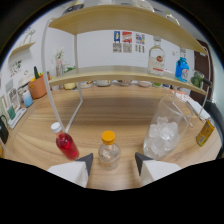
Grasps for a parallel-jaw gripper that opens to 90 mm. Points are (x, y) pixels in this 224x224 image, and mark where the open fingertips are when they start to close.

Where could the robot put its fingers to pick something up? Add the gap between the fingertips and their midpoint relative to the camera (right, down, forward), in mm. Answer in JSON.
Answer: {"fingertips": [[90, 149], [128, 145]], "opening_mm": 59, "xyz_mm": [-3, 55, 128]}

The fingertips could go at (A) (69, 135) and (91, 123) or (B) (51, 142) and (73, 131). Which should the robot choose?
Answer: B

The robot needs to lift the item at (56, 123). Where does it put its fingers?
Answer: [[49, 142], [75, 133]]

